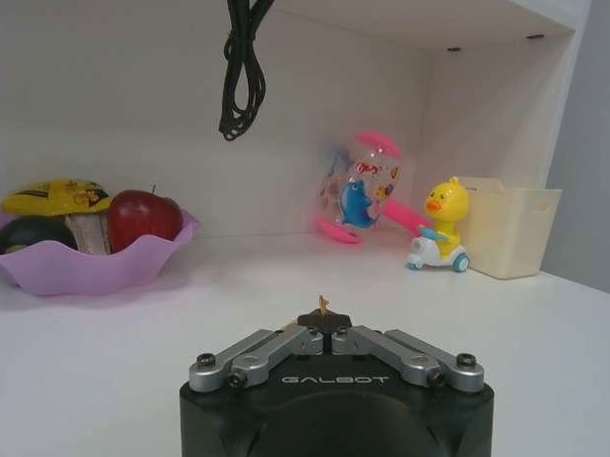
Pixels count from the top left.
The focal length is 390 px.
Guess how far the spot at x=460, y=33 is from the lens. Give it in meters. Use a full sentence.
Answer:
The camera sees the spot at x=460, y=33 at a depth of 0.568 meters.
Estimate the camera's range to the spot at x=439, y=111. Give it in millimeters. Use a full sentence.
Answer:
The distance from the camera to the spot at x=439, y=111 is 697 millimeters.
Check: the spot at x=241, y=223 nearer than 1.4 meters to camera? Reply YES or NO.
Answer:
YES
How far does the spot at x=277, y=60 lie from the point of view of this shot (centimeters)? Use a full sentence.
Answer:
Relative to the camera, the spot at x=277, y=60 sits at a depth of 55.6 centimeters.
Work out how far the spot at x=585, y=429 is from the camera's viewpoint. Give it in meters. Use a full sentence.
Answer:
The depth of the spot at x=585, y=429 is 0.236 meters.
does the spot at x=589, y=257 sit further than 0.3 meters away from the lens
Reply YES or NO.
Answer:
YES
